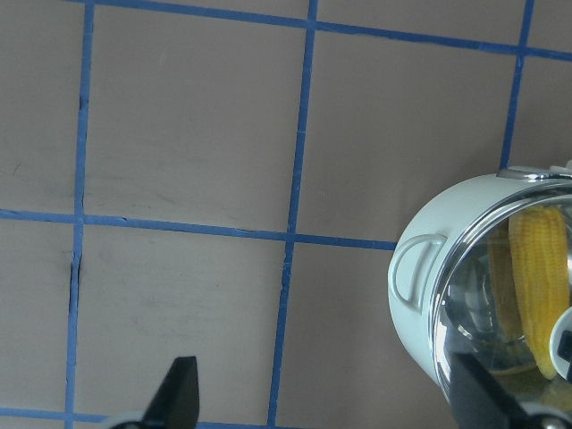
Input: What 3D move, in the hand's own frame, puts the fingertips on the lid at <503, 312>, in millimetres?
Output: right 224 mm, down 80 mm and forward 287 mm
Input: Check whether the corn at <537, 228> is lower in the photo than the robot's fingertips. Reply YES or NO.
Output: NO
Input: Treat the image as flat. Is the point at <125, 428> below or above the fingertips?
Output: below
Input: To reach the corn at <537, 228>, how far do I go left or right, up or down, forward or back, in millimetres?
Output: right 230 mm, up 20 mm and forward 244 mm
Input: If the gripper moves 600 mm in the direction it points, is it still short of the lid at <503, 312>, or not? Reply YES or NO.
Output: NO
